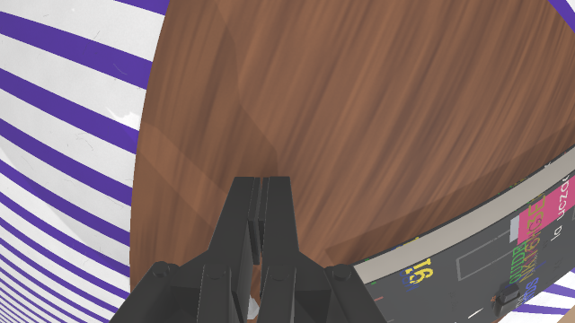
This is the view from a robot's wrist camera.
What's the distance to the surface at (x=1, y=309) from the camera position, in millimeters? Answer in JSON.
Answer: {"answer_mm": 228}
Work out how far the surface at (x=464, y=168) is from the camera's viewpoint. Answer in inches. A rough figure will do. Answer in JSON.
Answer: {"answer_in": 5}
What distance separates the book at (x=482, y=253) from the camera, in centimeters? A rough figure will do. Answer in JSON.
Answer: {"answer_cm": 12}
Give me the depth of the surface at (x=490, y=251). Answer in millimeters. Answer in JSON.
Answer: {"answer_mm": 121}
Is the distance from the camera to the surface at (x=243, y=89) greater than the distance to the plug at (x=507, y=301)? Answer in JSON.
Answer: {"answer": false}
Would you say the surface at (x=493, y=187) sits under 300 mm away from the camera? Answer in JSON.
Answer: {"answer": true}
